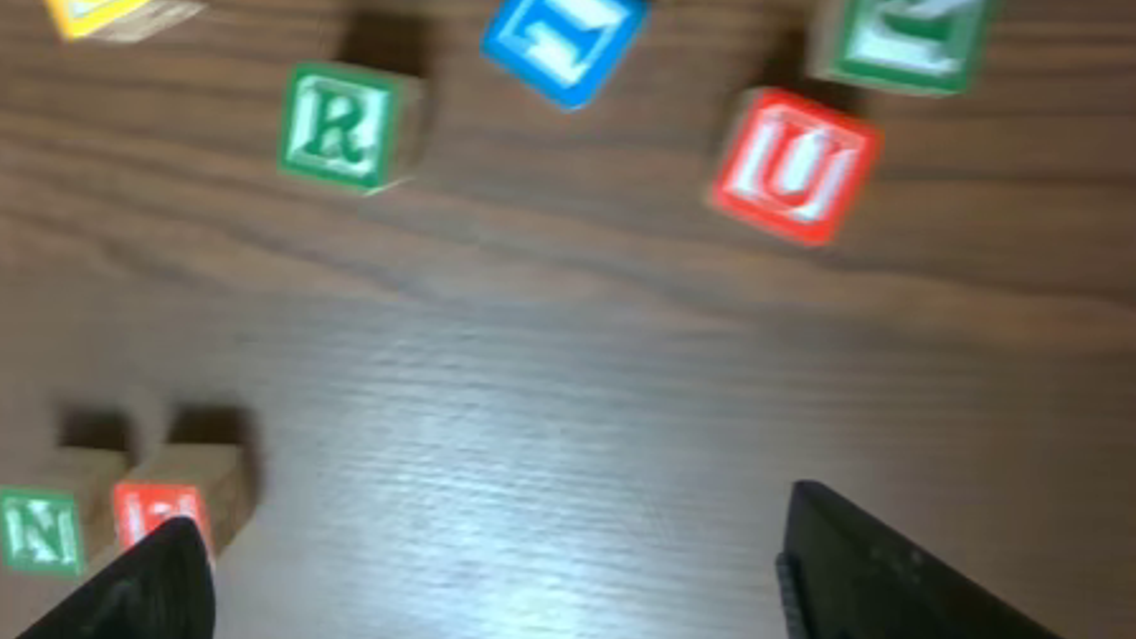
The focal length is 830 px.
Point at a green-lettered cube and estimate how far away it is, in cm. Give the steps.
Pixel: (353, 130)
Endpoints: (340, 182), (363, 70)
Apparent size = sqrt((363 - 340)^2 + (182 - 70)^2) = 114 px
True size ≈ 3.0 cm
Distance from the camera = focal length * true size / apparent size = 830 * 3.0 / 114 = 21.8 cm
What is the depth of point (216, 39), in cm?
25.1
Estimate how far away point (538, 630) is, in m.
0.274
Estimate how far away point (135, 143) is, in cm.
26.4
